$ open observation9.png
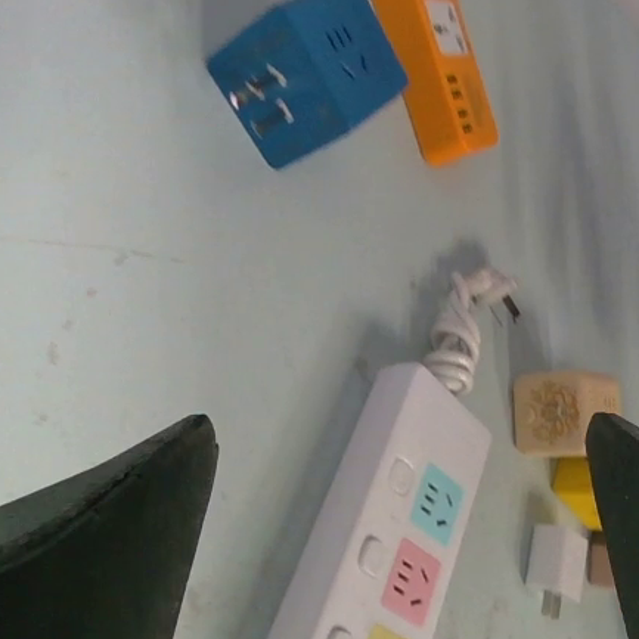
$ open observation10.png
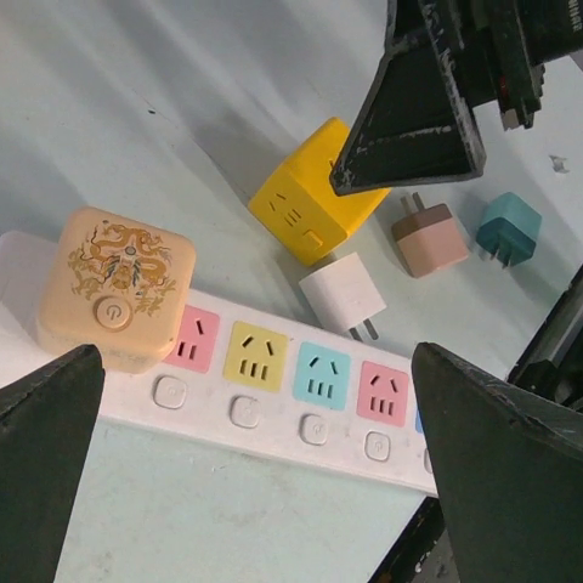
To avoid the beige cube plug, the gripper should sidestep right.
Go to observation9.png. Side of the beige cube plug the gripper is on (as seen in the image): left
